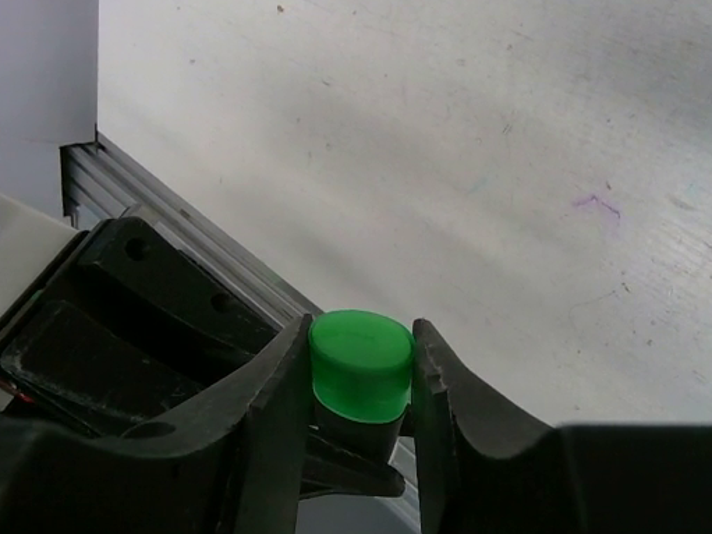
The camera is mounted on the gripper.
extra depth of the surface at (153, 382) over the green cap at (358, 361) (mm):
39
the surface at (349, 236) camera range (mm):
420
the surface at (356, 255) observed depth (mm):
421
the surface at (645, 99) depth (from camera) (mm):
263
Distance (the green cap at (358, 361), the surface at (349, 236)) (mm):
293
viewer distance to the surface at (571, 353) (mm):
326
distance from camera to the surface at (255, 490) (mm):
89
